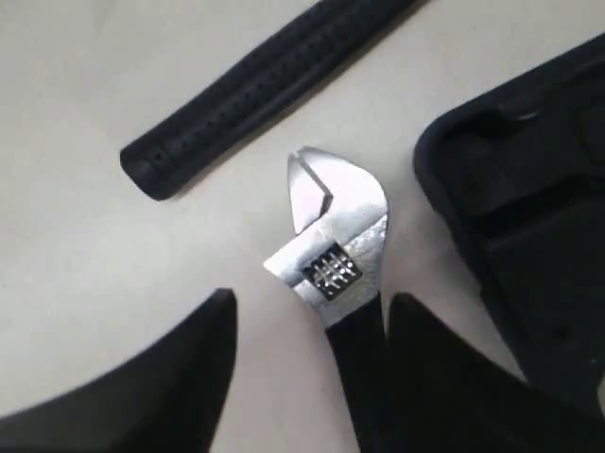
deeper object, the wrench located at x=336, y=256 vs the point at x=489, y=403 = wrench located at x=336, y=256
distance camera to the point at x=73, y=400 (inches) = 2.6
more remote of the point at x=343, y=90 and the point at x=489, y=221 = point at x=343, y=90
